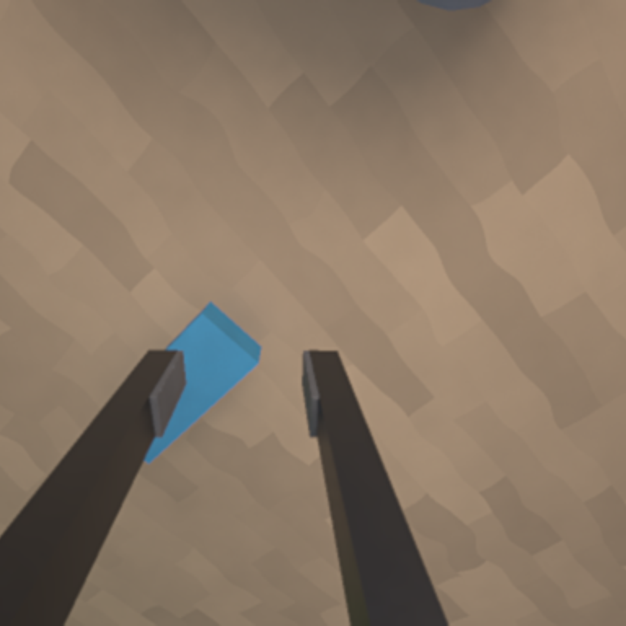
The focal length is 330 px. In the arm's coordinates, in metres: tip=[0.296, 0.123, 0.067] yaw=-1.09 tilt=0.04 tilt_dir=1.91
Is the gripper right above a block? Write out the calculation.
Block: pixel (207, 369)
Going straight down, the gripper lands at: (257, 310)
Gap right in the image ≈ -0.023 m
Gap up in the image ≈ -0.024 m
Image right, in the arm's axes = (cos(yaw), sin(yaw)) = (cos(-1.09), sin(-1.09)) = (0.462, -0.887)
Image up, in the arm's axes = (-sin(yaw), cos(yaw)) = (0.887, 0.462)
Move = gap right * image right + gap up * image up = -0.023 * (0.462, -0.887) + (-0.024) * (0.887, 0.462) = (-0.032, 0.009) m
Target = tip + move = (0.296, 0.123) + (-0.032, 0.009) = (0.264, 0.132) m
Distance to move = sqrt((-0.032)^2 + 0.009^2) = 0.033 m
Lined up (within 0.02 m)? 0.033 >= 0.02, so no
